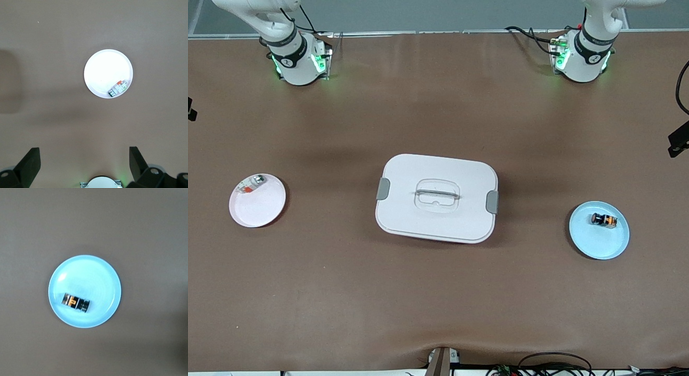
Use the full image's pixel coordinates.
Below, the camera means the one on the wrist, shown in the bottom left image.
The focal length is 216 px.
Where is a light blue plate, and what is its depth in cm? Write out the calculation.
Pixel: (97, 277)
Edges: (47, 291), (121, 291)
Size in the image = 121 − 47 = 74 px
True size ≈ 18.9 cm
Depth = focal length × true size / size in the image = 216 × 18.9 / 74 = 55.2 cm
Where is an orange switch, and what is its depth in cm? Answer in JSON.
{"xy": [75, 301], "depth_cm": 53.6}
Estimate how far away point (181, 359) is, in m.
0.575
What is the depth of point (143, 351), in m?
0.579
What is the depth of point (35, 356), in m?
0.596
